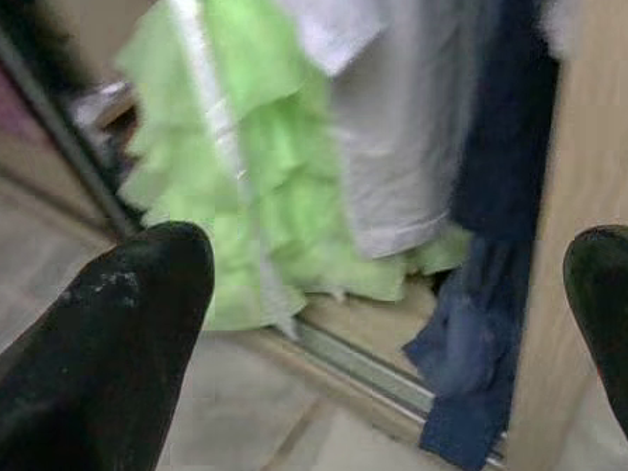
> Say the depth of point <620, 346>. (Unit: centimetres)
About 8.1 cm
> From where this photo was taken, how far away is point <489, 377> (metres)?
About 0.745 m
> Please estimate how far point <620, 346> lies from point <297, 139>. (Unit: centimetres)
About 57.6 cm
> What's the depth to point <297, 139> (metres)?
About 0.640 m
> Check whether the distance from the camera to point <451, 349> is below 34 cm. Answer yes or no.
No
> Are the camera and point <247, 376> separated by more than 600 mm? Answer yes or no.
Yes
